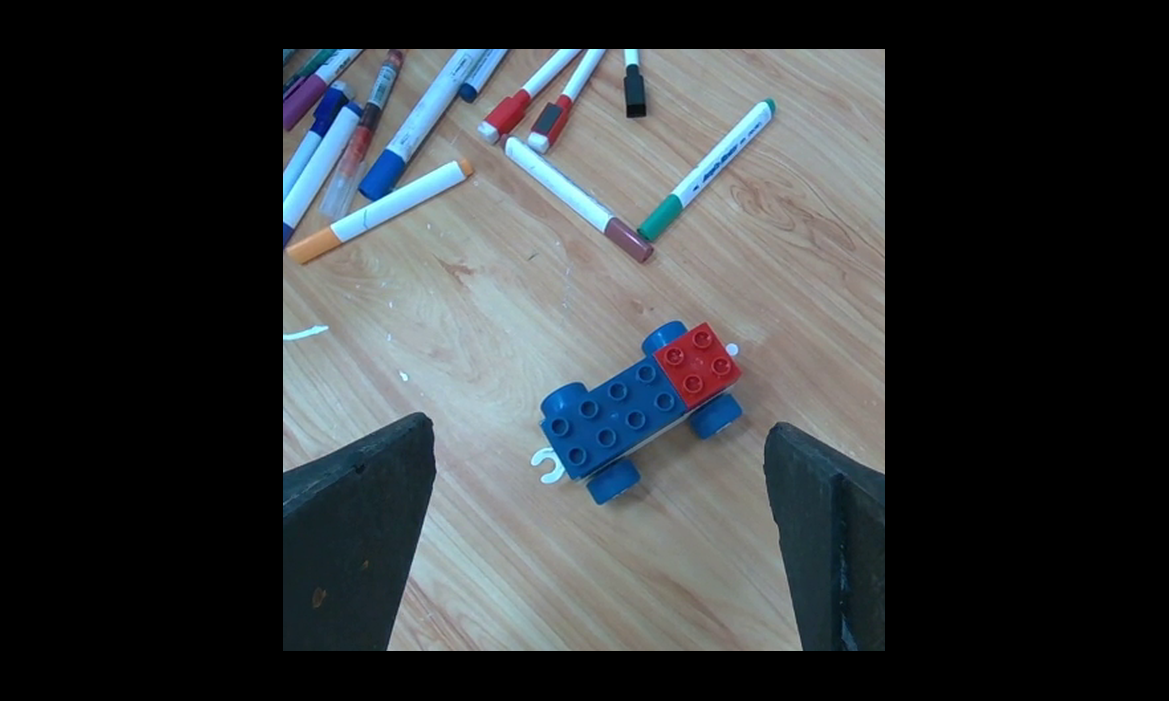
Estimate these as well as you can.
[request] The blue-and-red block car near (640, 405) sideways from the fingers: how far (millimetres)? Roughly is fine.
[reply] right by 15mm
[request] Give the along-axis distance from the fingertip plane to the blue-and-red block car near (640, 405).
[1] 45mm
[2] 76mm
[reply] [2]
